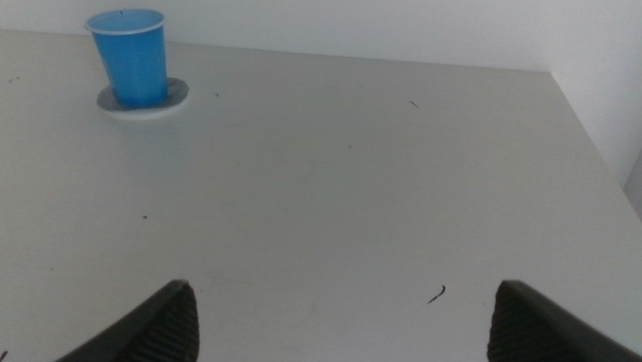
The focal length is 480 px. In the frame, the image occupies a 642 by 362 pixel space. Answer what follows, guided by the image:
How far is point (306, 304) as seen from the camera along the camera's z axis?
288mm

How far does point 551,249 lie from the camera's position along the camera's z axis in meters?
0.333

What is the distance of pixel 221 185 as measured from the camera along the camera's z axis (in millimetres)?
386

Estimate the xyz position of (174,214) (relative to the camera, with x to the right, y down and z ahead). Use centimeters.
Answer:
(-10.7, 2.4, 35.5)

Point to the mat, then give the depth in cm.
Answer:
(177,93), 51.4 cm

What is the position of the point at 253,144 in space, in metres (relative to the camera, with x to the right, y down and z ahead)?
(-0.061, -0.033, 0.441)

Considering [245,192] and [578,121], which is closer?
[245,192]

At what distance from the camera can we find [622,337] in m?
0.272

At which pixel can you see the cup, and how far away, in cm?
[131,55], 44.9 cm

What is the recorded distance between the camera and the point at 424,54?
0.608m

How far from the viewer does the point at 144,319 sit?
0.301 feet

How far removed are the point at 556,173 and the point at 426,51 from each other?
0.256 meters

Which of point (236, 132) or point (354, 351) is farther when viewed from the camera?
point (236, 132)

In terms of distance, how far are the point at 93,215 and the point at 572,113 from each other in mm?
464

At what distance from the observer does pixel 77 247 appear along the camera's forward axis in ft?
1.061

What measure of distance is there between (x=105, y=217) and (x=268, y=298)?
145 millimetres

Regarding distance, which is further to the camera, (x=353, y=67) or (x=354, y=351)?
(x=353, y=67)

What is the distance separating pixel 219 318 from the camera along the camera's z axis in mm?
278

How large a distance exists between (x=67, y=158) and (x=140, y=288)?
18.0 centimetres
